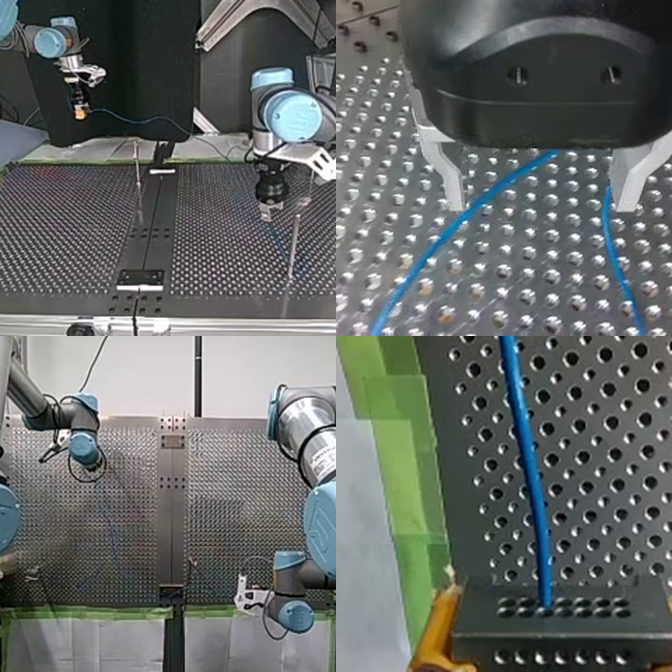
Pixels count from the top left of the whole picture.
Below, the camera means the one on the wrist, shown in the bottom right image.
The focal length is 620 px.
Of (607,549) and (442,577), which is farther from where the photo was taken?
(442,577)

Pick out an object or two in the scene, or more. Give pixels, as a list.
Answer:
- blue cable [522,433]
- connector [563,621]

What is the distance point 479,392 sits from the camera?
0.39m

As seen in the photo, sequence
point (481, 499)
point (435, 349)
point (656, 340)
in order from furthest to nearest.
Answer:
point (481, 499)
point (435, 349)
point (656, 340)

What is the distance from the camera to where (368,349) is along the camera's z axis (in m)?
0.39

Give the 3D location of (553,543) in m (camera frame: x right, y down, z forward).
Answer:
(0.033, 0.026, 0.412)

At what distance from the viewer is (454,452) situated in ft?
1.33

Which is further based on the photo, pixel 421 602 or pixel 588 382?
pixel 421 602

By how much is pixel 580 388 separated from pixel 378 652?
0.26m

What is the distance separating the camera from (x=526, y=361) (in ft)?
1.22

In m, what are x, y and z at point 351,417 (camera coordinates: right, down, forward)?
(-0.098, -0.056, 0.414)

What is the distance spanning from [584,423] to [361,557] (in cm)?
19.1

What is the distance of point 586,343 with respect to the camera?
0.36 meters

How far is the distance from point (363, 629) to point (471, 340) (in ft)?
0.78

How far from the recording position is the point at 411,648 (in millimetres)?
474

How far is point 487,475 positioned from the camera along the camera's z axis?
405 mm

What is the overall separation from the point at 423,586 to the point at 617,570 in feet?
0.46

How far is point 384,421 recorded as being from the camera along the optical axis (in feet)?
1.34
